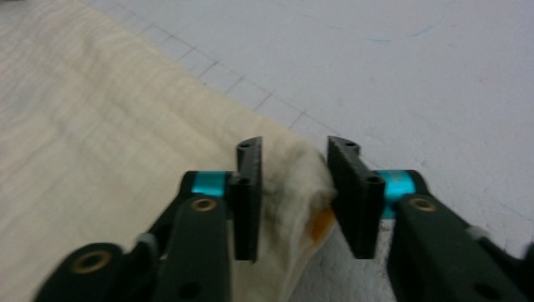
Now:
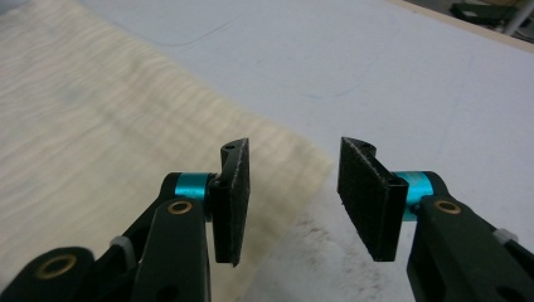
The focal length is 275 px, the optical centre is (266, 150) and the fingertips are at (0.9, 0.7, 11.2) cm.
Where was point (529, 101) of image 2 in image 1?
out of view
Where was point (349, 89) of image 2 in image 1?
[429, 27]
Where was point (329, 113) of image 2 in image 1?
[400, 63]
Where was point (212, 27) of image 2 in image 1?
out of view
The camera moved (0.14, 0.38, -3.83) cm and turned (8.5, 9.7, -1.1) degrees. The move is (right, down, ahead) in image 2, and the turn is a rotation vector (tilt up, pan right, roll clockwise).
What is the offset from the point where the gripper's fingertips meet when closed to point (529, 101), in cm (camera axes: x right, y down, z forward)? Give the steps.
Match in image 1: out of view, so can't triangulate
Depth ≈ 21.8 cm
Right of the camera ≈ 21.0 cm
Down from the camera ≈ -3.9 cm
Offset = (right, down, depth) - fingertips = (21.0, -3.9, 21.8) - (0.9, 0.7, 11.2) = (20.1, -4.6, 10.6) cm
Between the fingers? no
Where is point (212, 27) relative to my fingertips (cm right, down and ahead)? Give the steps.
Match in image 1: out of view, so can't triangulate
Depth ≈ 25.2 cm
Right of the camera = (x - centre x) · depth / focal length = (212 - 266) · 25.2 / 275 = -4.9 cm
Down from the camera = (y - centre y) · depth / focal length = (27 - 150) · 25.2 / 275 = -11.3 cm
Offset = (right, down, depth) - fingertips = (-4.9, -11.3, 25.2) - (0.9, 0.7, 11.2) = (-5.8, -12.0, 14.0) cm
Between the fingers? no
